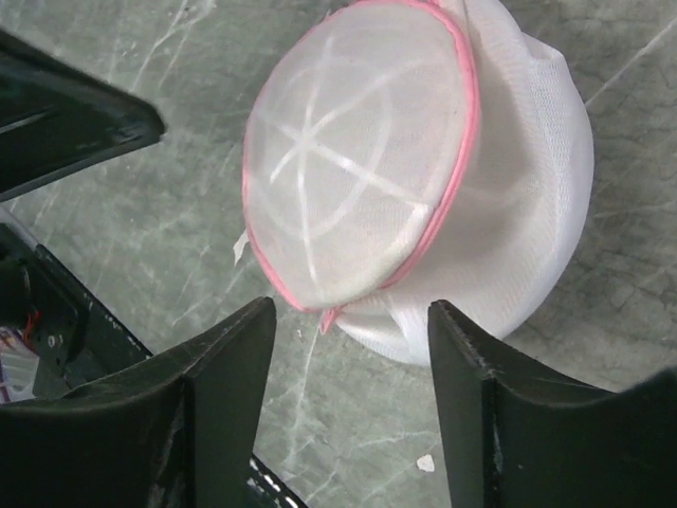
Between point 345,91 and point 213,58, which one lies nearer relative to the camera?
point 345,91

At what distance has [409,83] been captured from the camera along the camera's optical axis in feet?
0.62

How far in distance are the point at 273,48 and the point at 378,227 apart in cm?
18.0

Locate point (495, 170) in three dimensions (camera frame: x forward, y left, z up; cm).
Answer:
(17.4, -6.1, 3.2)

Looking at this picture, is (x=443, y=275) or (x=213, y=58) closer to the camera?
(x=443, y=275)

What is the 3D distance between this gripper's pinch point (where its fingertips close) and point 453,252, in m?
0.06

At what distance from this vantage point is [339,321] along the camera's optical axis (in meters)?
0.24

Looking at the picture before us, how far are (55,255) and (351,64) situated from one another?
0.38m

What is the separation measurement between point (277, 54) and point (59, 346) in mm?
323

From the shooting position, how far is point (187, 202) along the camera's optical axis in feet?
1.14

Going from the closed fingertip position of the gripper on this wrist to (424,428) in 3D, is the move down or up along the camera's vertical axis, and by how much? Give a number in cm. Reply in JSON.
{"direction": "down", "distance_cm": 7.2}

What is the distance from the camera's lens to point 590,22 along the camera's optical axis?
7.71 inches

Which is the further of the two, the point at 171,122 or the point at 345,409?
the point at 171,122

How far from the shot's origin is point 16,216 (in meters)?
0.50

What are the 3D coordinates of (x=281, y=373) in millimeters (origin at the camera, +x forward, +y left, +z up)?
(291, 35, -75)

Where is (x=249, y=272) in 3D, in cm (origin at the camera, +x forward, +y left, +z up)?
(30.9, 5.9, -1.2)

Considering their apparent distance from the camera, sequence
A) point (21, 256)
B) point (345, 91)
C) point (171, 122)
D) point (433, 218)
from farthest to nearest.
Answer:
point (21, 256), point (171, 122), point (345, 91), point (433, 218)

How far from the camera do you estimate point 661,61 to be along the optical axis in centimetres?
18.0

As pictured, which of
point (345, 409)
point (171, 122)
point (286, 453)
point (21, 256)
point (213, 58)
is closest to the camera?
point (345, 409)

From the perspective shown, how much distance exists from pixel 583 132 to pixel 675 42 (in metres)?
0.07

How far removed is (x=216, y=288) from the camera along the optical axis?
32.6cm

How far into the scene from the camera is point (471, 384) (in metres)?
0.09

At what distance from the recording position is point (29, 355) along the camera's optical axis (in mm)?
468

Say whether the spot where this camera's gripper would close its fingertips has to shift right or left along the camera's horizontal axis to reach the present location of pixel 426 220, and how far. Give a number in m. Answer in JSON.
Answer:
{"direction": "right", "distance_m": 0.029}

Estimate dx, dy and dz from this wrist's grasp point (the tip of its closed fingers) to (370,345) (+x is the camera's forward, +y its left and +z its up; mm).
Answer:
(71, -11, -26)

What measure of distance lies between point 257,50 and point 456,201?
205 millimetres

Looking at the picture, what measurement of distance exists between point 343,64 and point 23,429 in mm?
201
